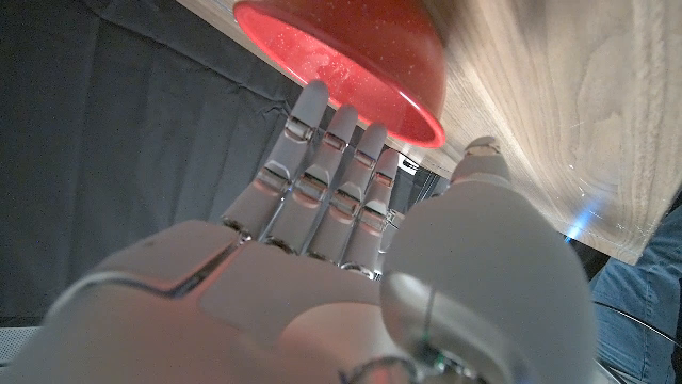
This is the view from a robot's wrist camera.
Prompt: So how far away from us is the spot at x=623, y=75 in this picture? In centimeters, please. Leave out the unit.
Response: 11.1

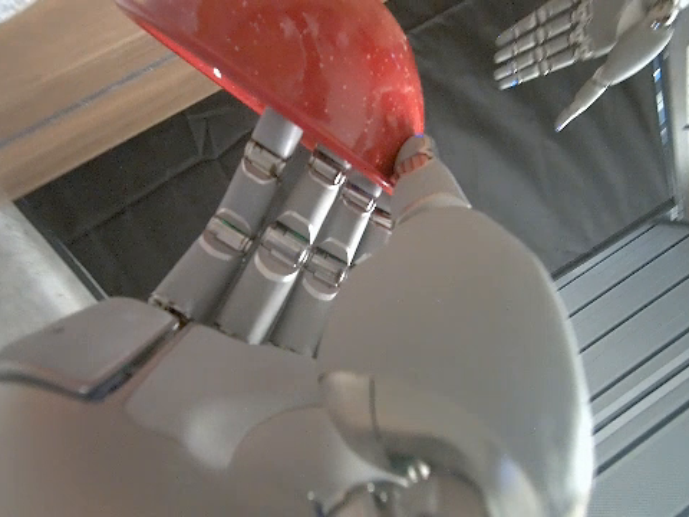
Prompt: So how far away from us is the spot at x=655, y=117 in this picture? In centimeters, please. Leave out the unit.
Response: 100.6

